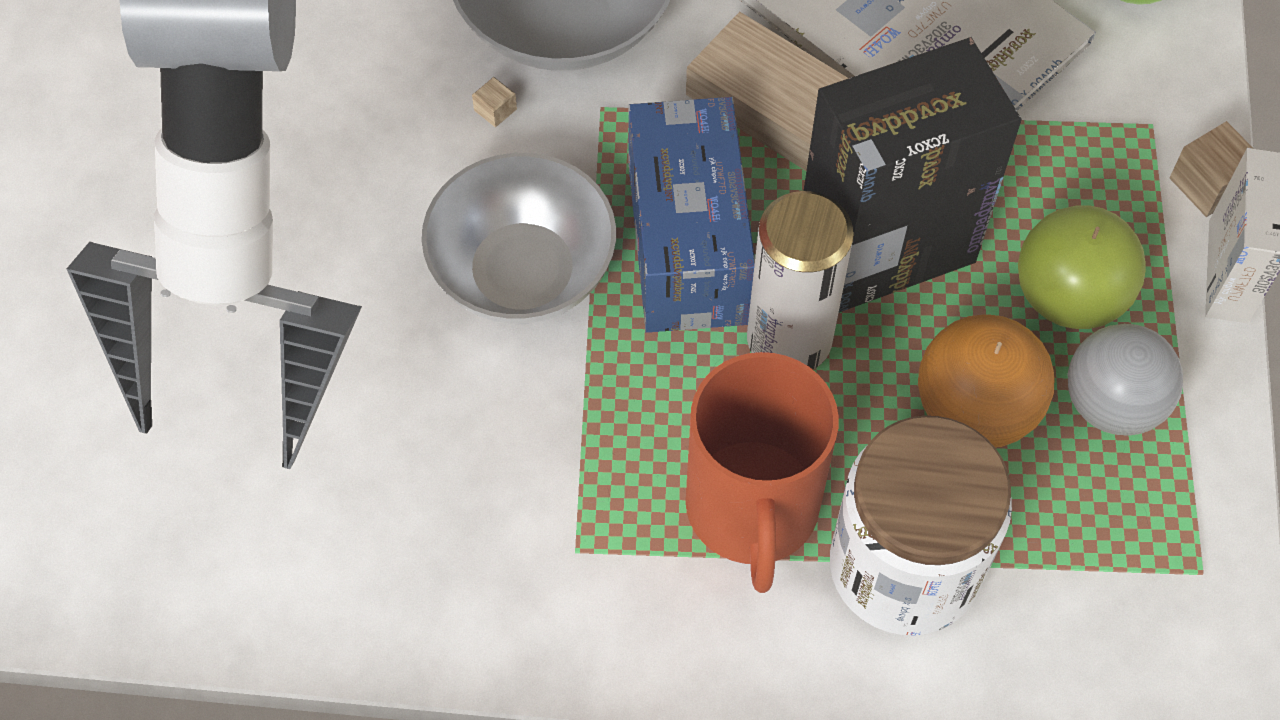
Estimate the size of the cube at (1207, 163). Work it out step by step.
Real size ≈ 5.3 cm
Edge pixels: (1187, 197), (1231, 126)
Apparent size = √((1231 - 1187)² + (197 - 126)²) = 84 px
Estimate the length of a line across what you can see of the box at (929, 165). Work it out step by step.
Real size ≈ 10.9 cm
Edge pixels: (833, 198), (1015, 137)
Apparent size = √((1015 - 833)² + (198 - 137)²) = 192 px
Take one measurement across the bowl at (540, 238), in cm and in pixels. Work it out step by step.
Real size ≈ 11.9 cm
Edge pixels: (422, 238), (615, 238)
Apparent size = 615 - 422 = 193 px
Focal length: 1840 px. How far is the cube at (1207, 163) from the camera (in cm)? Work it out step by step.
Depth = focal length × real size / apparent size = 1840 × 5.3 / 84 = 116.1 cm
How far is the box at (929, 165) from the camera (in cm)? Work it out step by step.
Depth = focal length × real size / apparent size = 1840 × 10.9 / 192 = 104.5 cm
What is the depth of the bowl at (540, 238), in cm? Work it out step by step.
Depth = focal length × real size / apparent size = 1840 × 11.9 / 193 = 113.5 cm
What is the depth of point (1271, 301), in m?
1.857
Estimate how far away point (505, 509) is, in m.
1.094
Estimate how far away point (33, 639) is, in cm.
105.6
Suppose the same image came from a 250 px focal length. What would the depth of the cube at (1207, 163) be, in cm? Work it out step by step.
Depth = focal length × real size / apparent size = 250 × 5.3 / 84 = 15.8 cm
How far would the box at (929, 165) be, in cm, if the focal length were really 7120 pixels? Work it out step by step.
Depth = focal length × real size / apparent size = 7120 × 10.9 / 192 = 404.2 cm
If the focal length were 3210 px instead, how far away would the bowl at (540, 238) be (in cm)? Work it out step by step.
Depth = focal length × real size / apparent size = 3210 × 11.9 / 193 = 197.9 cm
